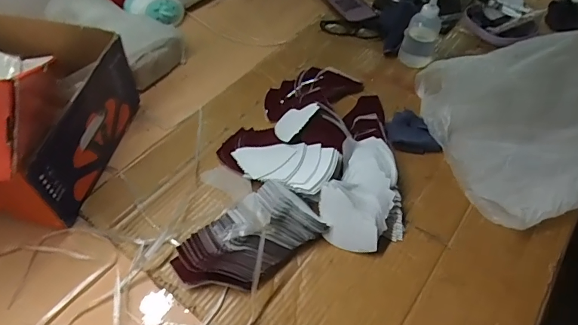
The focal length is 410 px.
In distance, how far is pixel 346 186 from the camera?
58.0 cm

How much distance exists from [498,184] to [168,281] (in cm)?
51.2

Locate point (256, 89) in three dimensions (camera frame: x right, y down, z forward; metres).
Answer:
(-0.060, -0.134, 0.761)

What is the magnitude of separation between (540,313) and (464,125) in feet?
1.018

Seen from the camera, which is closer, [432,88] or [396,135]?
[396,135]

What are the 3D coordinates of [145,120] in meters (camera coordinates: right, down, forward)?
(-0.263, -0.077, 0.754)

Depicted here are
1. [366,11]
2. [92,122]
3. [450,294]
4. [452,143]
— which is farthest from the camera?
[366,11]

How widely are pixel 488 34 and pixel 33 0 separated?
3.253ft

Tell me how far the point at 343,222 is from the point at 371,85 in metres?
0.327

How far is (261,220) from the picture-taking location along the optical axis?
0.516 metres

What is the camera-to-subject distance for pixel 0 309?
19.93 inches

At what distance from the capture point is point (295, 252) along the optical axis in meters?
0.572

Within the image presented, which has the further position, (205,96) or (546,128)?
(205,96)

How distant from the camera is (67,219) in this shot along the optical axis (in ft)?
1.890

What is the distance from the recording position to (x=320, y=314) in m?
0.527

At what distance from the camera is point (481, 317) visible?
0.540m

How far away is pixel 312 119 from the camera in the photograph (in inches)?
25.32

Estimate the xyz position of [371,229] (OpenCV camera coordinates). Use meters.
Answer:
(0.114, 0.093, 0.573)

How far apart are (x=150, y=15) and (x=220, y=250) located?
532 millimetres

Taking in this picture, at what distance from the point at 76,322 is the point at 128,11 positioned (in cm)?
59.4

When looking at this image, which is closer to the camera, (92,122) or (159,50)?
(92,122)

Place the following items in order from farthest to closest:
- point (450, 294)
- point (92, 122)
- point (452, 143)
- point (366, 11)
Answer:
1. point (366, 11)
2. point (452, 143)
3. point (92, 122)
4. point (450, 294)

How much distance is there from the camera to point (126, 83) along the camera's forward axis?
0.674m
